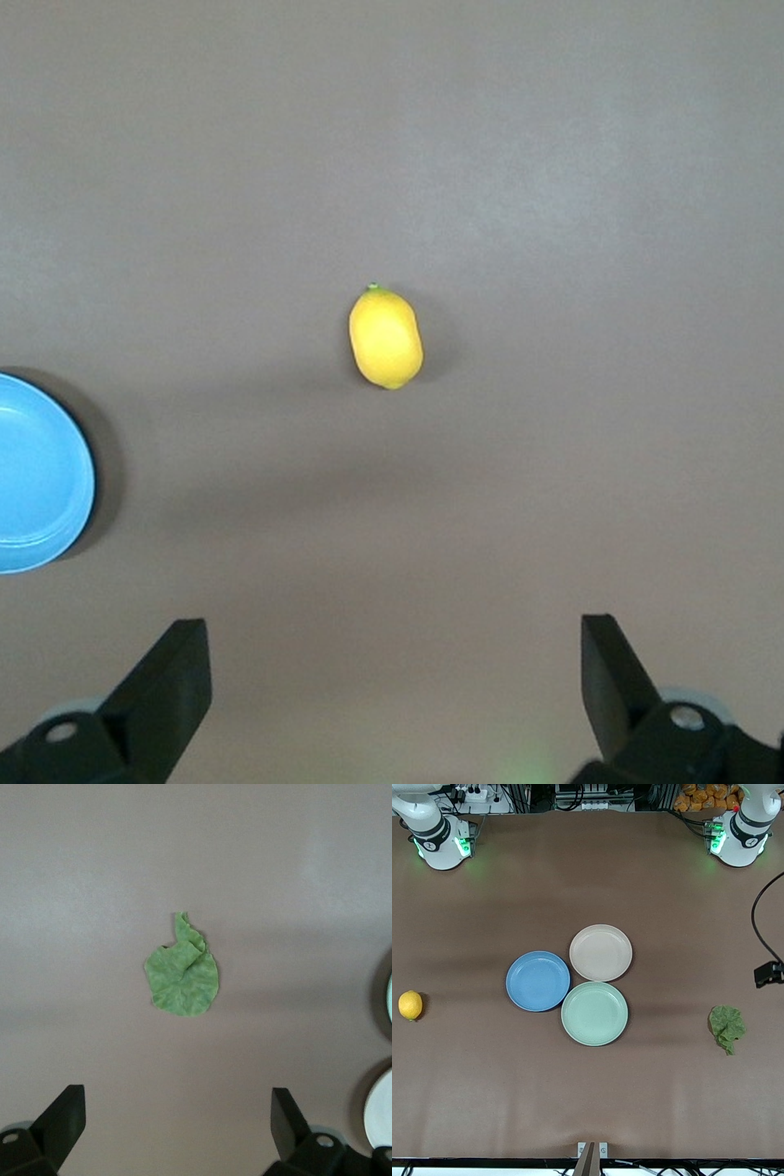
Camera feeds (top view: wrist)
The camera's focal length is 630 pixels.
Please say whether the lemon at column 384, row 335 lies to the right of the robot's hand.
no
As seen by the hand camera, should the hand move up or down to line up on the lemon at column 384, row 335?
up
Find the distance between the lemon at column 384, row 335 and the camera.
534 mm
